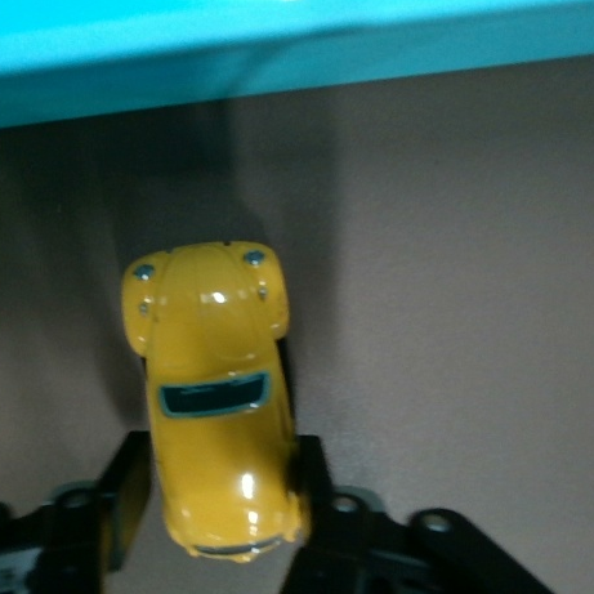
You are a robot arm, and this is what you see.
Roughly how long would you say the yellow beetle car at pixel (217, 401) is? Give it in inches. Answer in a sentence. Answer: The maximum extent of the yellow beetle car at pixel (217, 401) is roughly 3.5 inches.
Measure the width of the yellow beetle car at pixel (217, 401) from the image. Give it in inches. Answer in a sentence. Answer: The yellow beetle car at pixel (217, 401) has a width of 1.5 inches.
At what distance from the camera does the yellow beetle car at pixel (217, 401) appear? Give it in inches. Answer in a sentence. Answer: In this image, the depth of the yellow beetle car at pixel (217, 401) is roughly 5.3 inches.
